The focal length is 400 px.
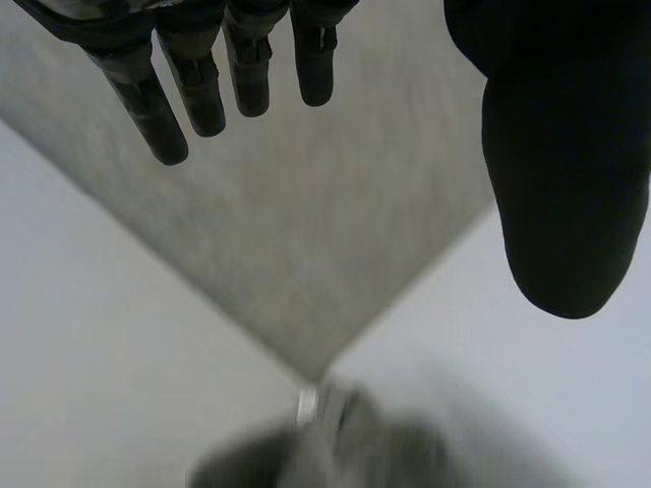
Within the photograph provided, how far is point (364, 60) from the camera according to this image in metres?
0.535

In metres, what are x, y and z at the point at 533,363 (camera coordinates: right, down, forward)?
(0.169, 0.095, 0.323)

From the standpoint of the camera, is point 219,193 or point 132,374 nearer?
point 132,374

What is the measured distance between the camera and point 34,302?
425mm

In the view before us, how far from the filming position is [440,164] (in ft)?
1.881

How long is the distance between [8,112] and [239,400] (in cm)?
46.6

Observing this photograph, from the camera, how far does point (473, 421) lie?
327 millimetres

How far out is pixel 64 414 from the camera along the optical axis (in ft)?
1.261

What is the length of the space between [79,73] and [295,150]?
11.35 inches

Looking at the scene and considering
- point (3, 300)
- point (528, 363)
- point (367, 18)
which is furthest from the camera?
point (367, 18)

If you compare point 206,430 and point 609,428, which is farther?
point 206,430

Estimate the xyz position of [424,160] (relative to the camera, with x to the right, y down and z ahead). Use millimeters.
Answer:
(140, -125, 570)

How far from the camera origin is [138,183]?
536 millimetres

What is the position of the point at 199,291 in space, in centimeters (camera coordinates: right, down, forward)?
(-18.0, 6.3, 56.8)

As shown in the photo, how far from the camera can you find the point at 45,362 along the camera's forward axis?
400 mm

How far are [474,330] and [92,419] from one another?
0.395 meters

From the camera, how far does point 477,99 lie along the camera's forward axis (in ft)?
1.844

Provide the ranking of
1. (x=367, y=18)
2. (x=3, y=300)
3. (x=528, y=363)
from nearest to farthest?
1. (x=528, y=363)
2. (x=3, y=300)
3. (x=367, y=18)

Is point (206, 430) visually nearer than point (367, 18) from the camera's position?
Yes

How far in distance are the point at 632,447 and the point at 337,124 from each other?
1.499 ft

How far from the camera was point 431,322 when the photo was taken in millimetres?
482

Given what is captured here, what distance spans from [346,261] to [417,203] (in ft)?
0.438

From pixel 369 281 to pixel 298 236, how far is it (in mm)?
126
